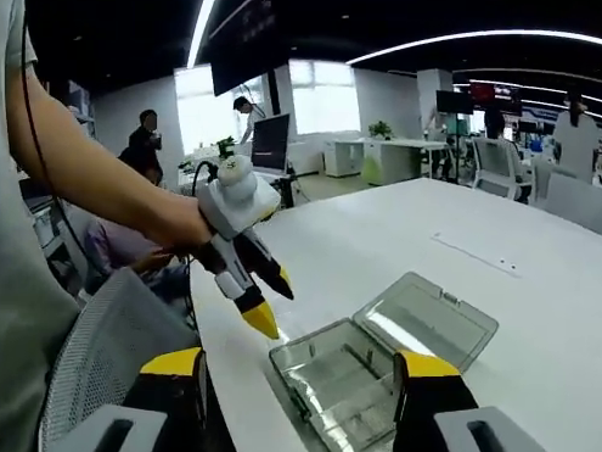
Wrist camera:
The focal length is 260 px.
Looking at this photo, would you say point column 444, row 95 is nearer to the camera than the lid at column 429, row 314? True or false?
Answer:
false
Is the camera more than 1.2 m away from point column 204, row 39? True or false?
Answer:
true
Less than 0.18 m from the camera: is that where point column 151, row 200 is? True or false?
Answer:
false
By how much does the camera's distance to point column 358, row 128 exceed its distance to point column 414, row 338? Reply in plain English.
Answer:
Estimated 4.87 m.
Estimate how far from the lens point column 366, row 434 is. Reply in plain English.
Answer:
Approximately 0.20 m.
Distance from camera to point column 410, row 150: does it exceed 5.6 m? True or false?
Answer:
false
